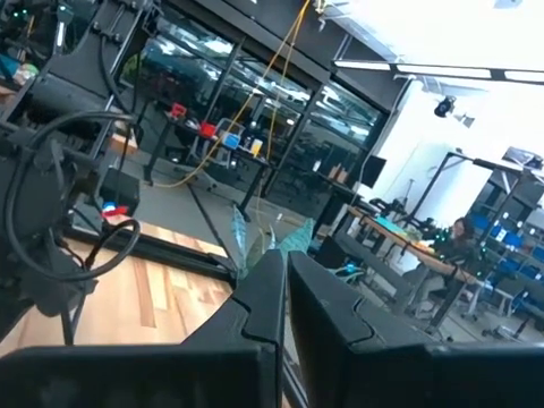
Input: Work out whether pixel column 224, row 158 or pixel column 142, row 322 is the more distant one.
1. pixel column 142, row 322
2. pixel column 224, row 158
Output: 2.
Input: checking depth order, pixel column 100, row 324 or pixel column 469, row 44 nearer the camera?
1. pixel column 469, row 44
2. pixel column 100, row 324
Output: 2.
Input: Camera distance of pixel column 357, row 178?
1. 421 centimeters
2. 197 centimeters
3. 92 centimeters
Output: 1.
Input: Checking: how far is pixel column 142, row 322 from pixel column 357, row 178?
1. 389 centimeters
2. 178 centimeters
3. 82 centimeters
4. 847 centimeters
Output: 1.
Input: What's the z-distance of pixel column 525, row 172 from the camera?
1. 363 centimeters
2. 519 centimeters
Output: 1.
